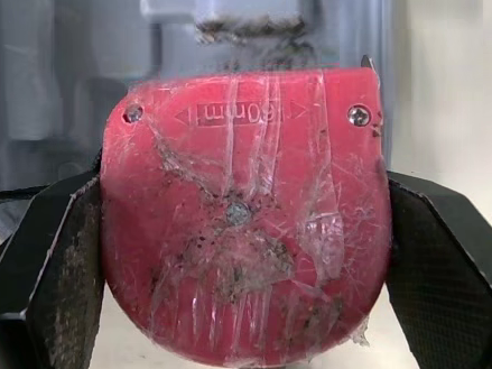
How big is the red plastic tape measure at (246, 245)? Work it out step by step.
Actual size ~ 5.4 cm
Endpoints: (238, 75), (252, 364)
Size in the image = sqrt((252 - 238)**2 + (364 - 75)**2) = 289 px
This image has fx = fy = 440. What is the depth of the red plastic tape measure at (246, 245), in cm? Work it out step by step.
Depth = focal length * actual size / size in the image = 440 * 5.4 / 289 = 8.2 cm
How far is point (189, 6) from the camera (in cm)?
13.0
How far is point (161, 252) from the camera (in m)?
0.084
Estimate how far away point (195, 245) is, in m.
0.083
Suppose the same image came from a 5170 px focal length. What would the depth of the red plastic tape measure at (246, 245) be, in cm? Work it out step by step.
Depth = focal length * actual size / size in the image = 5170 * 5.4 / 289 = 96.6 cm
